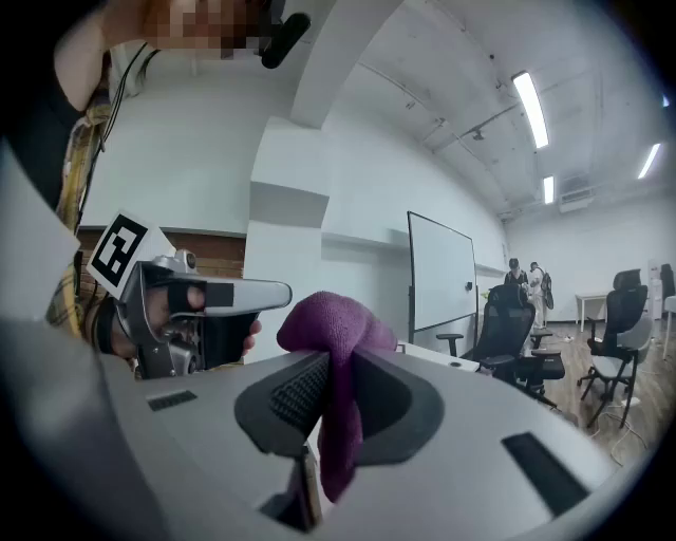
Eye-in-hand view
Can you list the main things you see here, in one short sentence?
I see a gripper holding a purple cloth, a second hand-held device with a black and white marker, a whiteboard, office chairs, a white table and a few people.
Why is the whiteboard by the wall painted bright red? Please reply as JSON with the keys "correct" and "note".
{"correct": false, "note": "The whiteboard is not red; its surface is white with a dark frame."}
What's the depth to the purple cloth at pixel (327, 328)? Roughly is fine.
0.1 meters
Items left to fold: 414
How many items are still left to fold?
414 items
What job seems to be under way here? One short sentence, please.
Someone seems to be using hand-held grippers to pick up or handle a piece of fabric.
